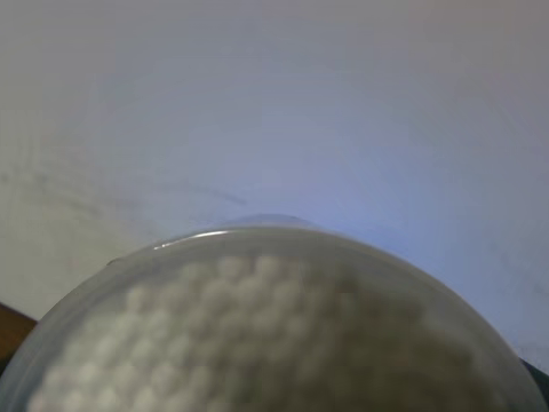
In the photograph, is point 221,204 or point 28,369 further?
point 221,204

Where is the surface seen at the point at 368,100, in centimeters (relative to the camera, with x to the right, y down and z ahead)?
(3.4, -3.8, 13.6)

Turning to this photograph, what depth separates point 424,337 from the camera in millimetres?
66

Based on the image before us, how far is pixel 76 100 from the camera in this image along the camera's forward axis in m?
0.183

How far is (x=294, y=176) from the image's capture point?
0.160m

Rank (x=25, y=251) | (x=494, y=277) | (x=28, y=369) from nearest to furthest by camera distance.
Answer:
(x=28, y=369), (x=494, y=277), (x=25, y=251)

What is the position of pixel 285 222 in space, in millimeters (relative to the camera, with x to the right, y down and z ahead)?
(5, 8, 172)

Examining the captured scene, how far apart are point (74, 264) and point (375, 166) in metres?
0.212

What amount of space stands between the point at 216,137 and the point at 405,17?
3.41 inches

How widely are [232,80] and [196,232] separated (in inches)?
3.23

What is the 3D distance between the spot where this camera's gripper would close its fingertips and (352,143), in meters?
0.084

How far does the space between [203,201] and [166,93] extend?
5.4 centimetres

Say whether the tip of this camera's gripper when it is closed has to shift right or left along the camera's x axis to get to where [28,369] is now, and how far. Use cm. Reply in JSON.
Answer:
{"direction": "left", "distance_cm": 3.8}

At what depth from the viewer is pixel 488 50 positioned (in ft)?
0.384

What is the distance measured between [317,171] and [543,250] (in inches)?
3.46

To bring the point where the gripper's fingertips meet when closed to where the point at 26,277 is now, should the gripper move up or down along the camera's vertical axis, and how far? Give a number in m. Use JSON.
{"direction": "down", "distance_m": 0.021}

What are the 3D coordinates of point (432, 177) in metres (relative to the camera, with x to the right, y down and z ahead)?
(0.059, -0.010, 0.141)

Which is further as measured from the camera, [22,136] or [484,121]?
[22,136]

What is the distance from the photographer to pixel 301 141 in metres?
0.152

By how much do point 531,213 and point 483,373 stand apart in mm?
95

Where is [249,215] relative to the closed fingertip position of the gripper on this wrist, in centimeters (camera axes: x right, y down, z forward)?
(-0.8, -3.0, 8.3)

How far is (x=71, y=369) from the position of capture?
62 mm

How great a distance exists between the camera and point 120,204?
0.674ft

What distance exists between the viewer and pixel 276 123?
0.498 feet

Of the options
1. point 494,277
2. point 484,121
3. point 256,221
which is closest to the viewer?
point 484,121

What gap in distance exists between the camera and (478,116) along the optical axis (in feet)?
0.414

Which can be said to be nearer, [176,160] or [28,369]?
[28,369]
